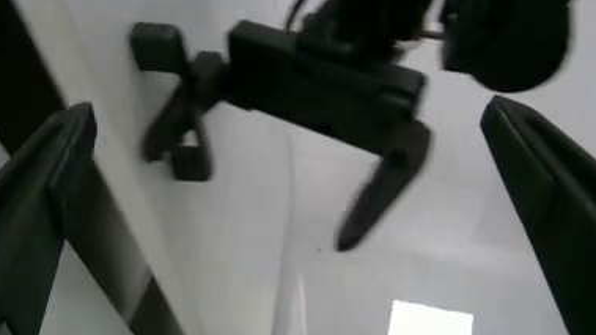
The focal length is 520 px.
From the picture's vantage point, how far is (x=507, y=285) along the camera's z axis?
870mm

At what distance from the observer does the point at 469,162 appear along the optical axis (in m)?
1.010

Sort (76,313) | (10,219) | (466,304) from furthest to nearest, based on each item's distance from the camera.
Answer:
(466,304) > (76,313) > (10,219)

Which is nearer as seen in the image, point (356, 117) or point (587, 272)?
point (587, 272)

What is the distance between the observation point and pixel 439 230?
3.035ft

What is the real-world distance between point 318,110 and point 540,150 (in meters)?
0.178

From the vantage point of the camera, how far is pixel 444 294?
85.7 cm

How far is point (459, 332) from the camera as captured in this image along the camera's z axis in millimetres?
822

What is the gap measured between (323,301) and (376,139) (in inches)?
24.21

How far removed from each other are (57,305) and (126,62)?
0.178m

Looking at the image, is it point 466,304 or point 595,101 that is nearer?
point 466,304

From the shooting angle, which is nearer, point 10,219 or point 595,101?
point 10,219

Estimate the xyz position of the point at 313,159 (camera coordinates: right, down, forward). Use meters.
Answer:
(0.027, -0.016, 0.998)

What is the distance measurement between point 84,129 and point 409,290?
805 millimetres

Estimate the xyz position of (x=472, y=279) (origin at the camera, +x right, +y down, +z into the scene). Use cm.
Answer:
(28.3, 18.2, 87.5)

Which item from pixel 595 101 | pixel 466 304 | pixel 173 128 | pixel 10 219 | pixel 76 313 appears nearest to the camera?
pixel 10 219

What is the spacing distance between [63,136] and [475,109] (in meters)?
1.081

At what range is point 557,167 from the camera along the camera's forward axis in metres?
0.106

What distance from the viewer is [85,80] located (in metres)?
0.197

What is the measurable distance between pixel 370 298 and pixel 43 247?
0.798 metres

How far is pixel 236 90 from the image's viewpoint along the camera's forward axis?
29.3 cm

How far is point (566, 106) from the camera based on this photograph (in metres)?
1.065

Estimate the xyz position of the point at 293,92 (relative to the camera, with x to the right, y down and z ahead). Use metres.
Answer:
(-0.003, -0.041, 0.281)
